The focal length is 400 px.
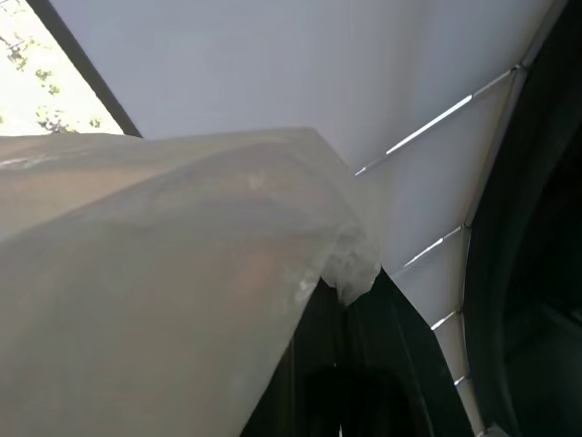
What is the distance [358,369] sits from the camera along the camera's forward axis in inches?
2.42

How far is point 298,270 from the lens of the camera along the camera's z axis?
0.07 metres

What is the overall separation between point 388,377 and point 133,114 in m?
0.84

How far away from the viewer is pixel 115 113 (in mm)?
775

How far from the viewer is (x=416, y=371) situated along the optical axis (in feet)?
0.20

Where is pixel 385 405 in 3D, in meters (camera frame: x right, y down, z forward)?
(0.015, 0.029, 0.061)

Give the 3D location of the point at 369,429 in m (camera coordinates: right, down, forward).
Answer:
(0.012, 0.033, 0.061)

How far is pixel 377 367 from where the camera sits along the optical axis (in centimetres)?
6.2

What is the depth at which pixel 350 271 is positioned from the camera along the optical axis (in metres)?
0.07

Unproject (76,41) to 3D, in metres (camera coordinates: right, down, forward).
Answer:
(-0.374, -0.308, 0.673)

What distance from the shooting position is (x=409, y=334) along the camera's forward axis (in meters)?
0.07

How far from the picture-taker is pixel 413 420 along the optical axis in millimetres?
57

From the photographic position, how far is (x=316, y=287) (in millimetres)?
72
